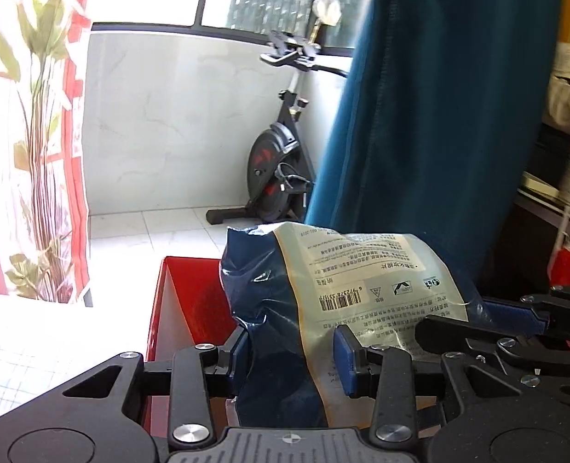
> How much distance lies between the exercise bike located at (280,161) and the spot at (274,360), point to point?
1.4 meters
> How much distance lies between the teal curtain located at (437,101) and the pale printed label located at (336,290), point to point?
0.3 meters
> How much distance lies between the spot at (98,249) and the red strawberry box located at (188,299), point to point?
1.4 meters
